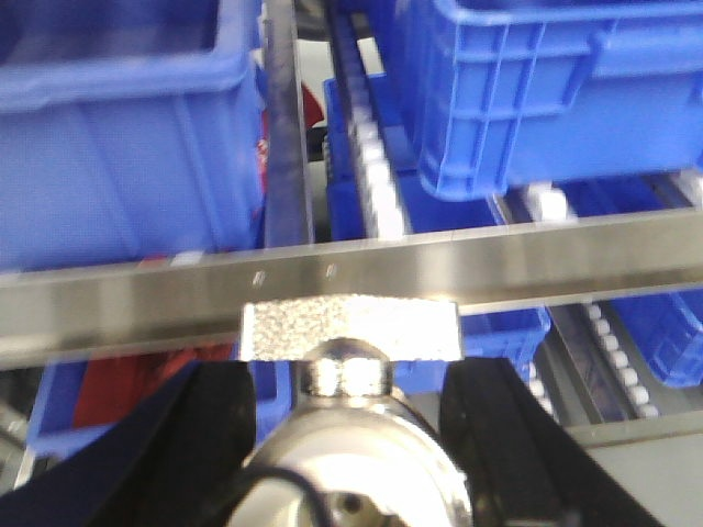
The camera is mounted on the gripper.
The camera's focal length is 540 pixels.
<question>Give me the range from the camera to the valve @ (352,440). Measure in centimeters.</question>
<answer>~9.6 cm</answer>
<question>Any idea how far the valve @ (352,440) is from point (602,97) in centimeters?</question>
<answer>~42.5 cm</answer>
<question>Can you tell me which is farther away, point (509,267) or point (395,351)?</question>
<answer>Point (509,267)</answer>
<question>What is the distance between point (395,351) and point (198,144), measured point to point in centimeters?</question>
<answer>~29.4 cm</answer>
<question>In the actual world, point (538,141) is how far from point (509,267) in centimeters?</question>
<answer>~11.0 cm</answer>
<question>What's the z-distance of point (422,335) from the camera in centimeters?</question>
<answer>~11.9 cm</answer>
